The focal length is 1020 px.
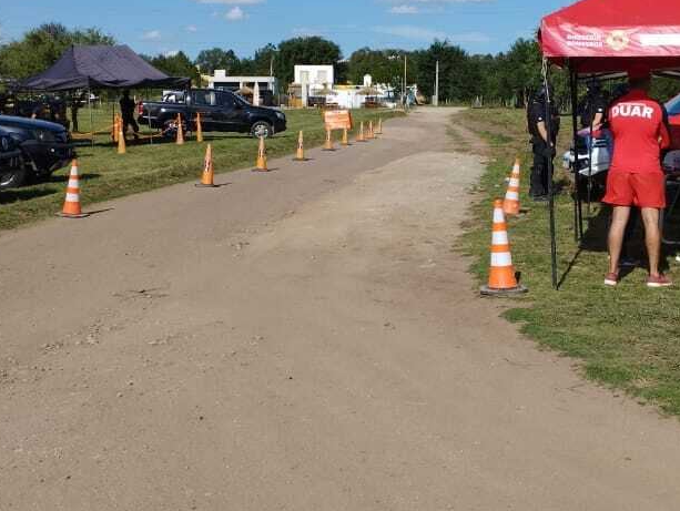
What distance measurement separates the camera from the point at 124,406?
6322mm

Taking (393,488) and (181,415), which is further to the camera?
(181,415)

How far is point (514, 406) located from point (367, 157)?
74.6ft

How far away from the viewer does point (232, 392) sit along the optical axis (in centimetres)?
655

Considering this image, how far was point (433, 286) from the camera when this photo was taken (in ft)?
33.1

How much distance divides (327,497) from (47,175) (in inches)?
668

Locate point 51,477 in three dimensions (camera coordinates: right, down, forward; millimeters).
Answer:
(-1418, 1091, 5222)

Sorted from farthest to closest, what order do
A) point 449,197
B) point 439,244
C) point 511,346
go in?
point 449,197 → point 439,244 → point 511,346

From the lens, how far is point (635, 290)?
9387 millimetres

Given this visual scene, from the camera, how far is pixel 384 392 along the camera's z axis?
6514mm

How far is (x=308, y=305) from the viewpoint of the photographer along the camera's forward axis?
917 cm

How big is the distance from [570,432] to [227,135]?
33654 millimetres

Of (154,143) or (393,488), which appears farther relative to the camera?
(154,143)

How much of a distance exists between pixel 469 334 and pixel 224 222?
7341 millimetres

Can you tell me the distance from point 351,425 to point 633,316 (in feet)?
11.4

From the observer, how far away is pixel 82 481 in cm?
515

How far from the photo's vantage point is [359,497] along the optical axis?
4850 mm

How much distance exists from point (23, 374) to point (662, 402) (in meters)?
4.20

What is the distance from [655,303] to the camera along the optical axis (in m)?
8.84

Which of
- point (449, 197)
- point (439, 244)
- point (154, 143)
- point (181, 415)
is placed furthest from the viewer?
point (154, 143)

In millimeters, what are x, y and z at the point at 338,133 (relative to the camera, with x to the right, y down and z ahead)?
(-30, -5109, 42583)

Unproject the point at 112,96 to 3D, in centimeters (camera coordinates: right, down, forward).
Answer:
(-919, -646, 4189)

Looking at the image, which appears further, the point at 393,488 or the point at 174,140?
the point at 174,140
